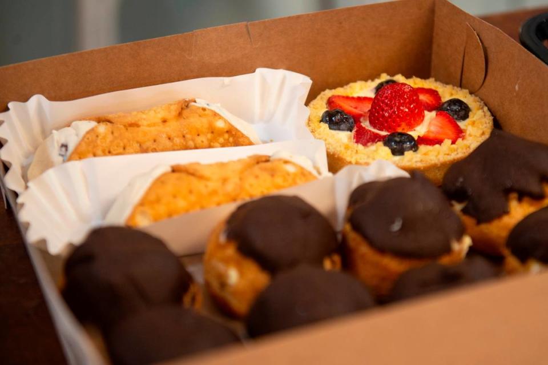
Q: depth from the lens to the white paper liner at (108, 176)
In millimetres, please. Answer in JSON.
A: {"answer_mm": 413}
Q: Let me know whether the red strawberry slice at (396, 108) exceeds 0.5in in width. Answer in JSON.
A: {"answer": true}
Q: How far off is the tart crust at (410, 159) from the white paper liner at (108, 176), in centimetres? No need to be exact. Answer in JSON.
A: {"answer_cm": 14}
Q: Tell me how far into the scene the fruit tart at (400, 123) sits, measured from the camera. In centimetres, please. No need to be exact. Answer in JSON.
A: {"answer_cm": 48}
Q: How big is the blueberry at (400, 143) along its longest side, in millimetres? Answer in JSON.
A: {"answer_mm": 17}
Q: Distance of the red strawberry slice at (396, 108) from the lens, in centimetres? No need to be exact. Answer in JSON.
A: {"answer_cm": 48}
